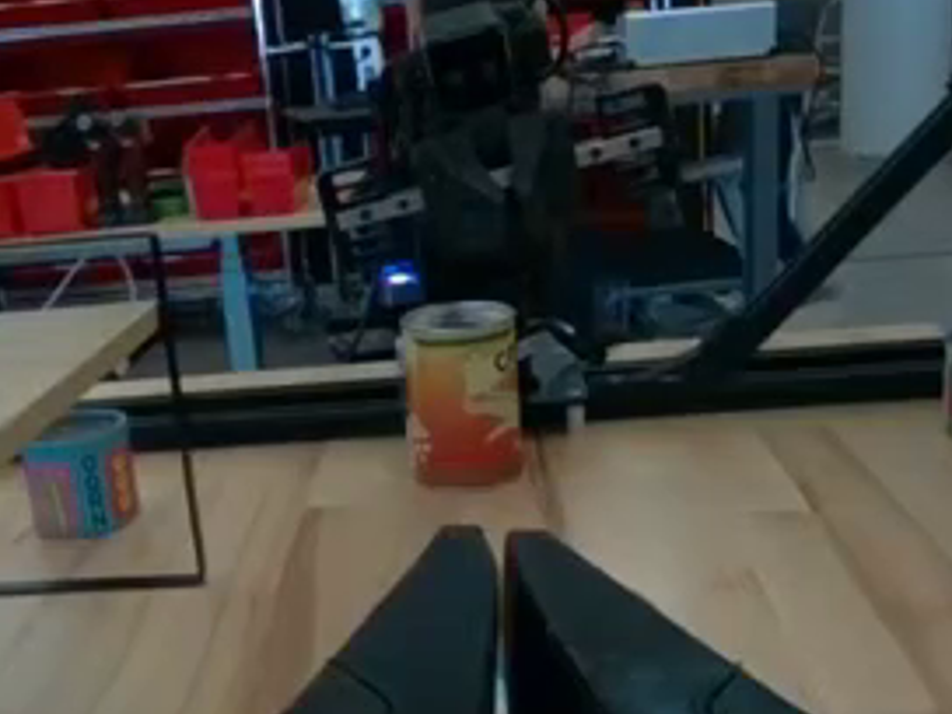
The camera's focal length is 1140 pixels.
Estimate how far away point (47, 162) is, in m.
2.643
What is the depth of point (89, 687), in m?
0.493
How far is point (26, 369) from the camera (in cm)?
43.9
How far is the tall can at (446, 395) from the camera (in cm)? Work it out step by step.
Real size ≈ 6.3 cm
Endpoints: (407, 398), (515, 390)
Apparent size = √((515 - 407)² + (398 - 390)²) = 108 px
Depth = focal length · real size / apparent size = 1140 · 6.3 / 108 = 66.5 cm
